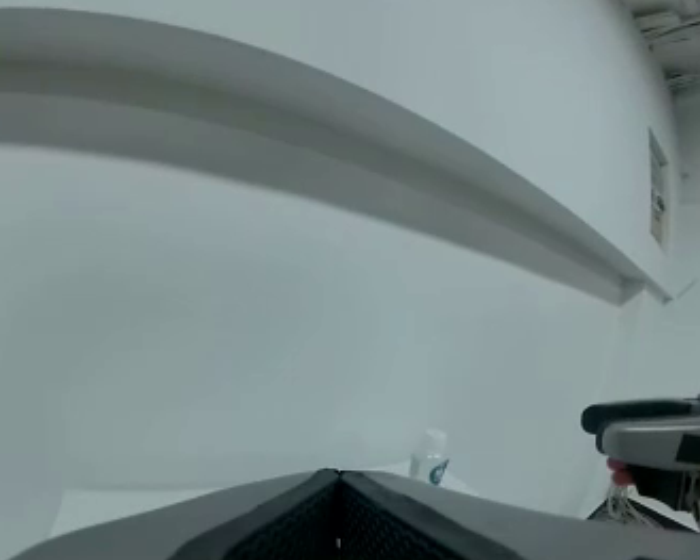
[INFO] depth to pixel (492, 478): 0.958 m.
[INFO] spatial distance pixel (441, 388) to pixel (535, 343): 0.457 m.
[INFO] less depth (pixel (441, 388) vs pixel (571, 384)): Pixel (441, 388).
